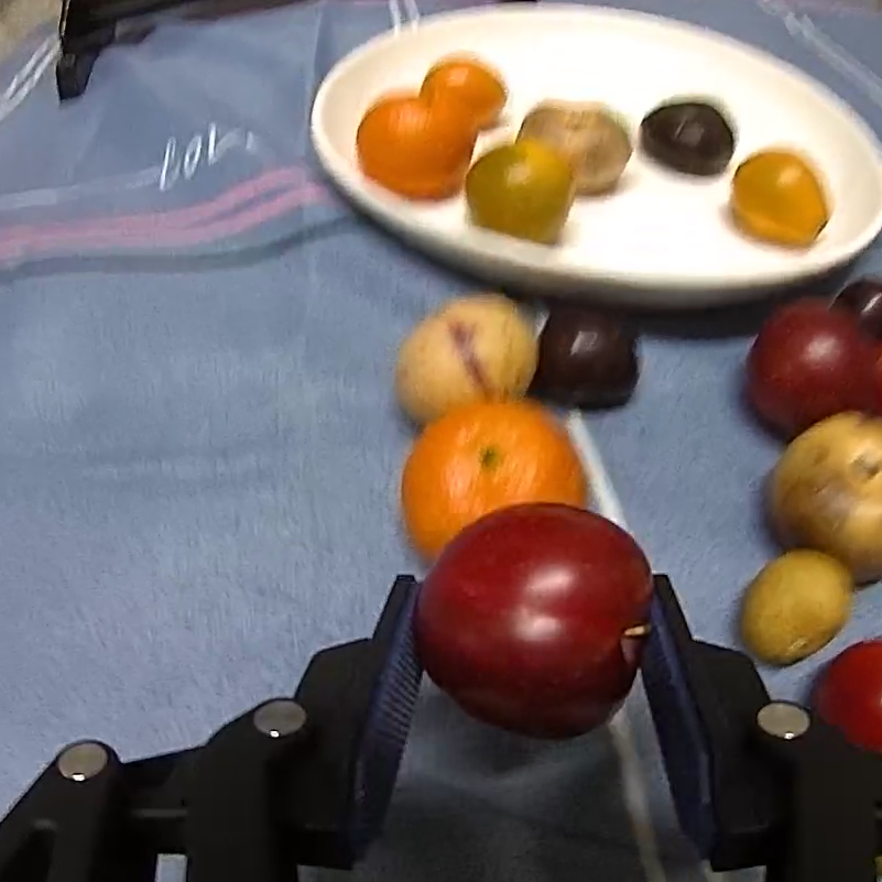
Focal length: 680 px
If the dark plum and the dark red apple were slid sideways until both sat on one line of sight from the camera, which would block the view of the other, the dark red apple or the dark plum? the dark red apple
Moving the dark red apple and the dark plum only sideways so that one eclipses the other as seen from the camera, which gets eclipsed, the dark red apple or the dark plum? the dark plum
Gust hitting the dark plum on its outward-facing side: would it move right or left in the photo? left
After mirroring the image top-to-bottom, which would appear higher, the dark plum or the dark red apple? the dark red apple
